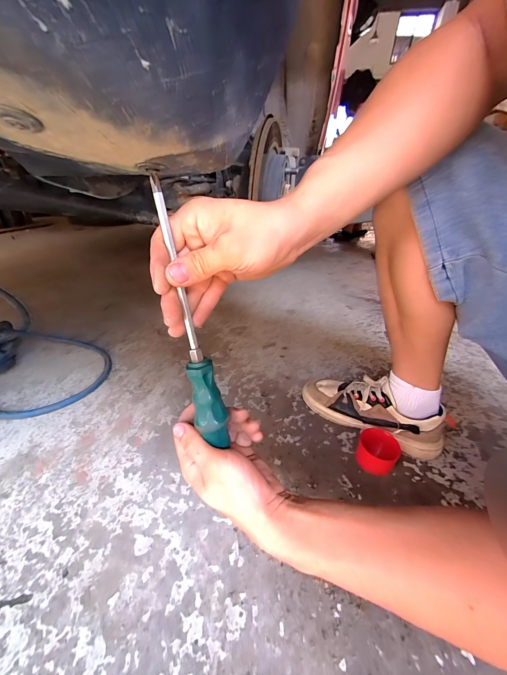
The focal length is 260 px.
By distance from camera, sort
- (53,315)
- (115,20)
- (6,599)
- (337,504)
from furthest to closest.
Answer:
1. (53,315)
2. (6,599)
3. (337,504)
4. (115,20)

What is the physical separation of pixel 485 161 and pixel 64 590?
0.66 meters

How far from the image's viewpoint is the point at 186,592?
31.7 centimetres

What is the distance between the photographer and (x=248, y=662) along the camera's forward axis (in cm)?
27.4

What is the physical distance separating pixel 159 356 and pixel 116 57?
670mm

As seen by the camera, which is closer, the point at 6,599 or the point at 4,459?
the point at 6,599

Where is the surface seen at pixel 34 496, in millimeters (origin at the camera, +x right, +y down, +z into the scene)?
(-332, 242, 399)

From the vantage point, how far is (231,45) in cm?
13.6

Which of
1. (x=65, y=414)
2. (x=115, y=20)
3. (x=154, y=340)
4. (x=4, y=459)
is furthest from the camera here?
(x=154, y=340)

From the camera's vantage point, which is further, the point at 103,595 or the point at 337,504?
the point at 103,595

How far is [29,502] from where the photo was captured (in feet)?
1.28

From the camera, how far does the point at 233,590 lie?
1.052 ft

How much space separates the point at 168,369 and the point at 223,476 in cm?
49.5

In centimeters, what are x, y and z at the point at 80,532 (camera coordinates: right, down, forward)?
(-23.8, 26.9, 36.2)

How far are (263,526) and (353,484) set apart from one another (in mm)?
286

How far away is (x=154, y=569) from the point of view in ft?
1.09

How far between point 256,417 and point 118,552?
300mm

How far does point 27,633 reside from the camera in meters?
0.28

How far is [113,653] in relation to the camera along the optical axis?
0.897 ft

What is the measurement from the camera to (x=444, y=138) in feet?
0.78

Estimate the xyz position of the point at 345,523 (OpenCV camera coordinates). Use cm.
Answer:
(7.5, 15.2, 21.6)

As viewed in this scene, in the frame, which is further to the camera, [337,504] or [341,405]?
[341,405]

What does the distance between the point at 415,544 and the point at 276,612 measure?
0.712 ft
